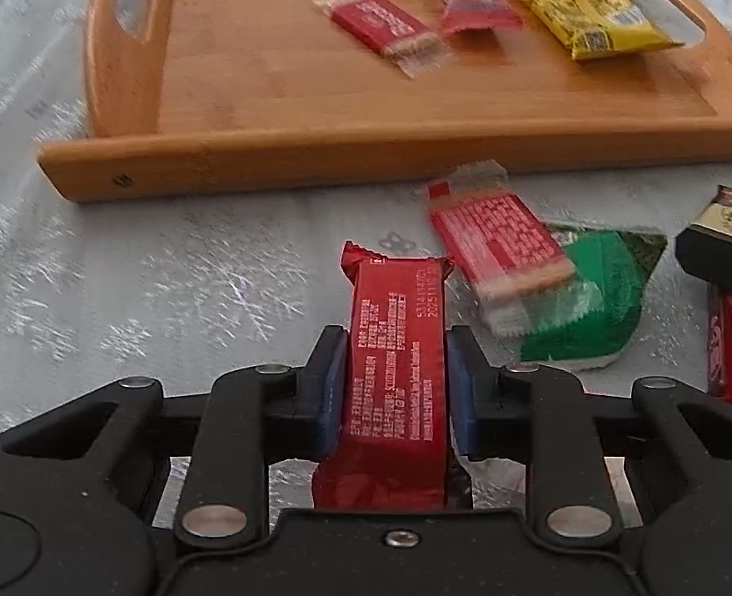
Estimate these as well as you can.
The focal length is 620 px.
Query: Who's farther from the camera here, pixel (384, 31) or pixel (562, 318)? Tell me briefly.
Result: I think pixel (384, 31).
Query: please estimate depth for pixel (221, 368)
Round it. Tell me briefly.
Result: About 0.19 meters from the camera.
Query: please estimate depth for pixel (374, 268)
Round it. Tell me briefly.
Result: Roughly 0.17 meters from the viewpoint.
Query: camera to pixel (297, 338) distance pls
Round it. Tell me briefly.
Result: Depth: 0.20 meters.
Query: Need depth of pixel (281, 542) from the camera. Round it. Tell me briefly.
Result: Maybe 0.06 meters.
